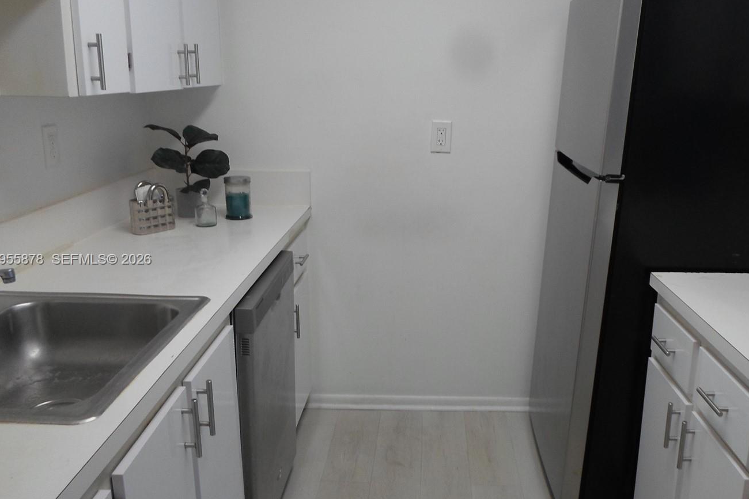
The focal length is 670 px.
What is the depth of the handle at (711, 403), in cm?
144.9
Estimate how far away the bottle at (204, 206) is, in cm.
235.2
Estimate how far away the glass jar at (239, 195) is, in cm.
247.2
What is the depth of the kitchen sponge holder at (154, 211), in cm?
224.5
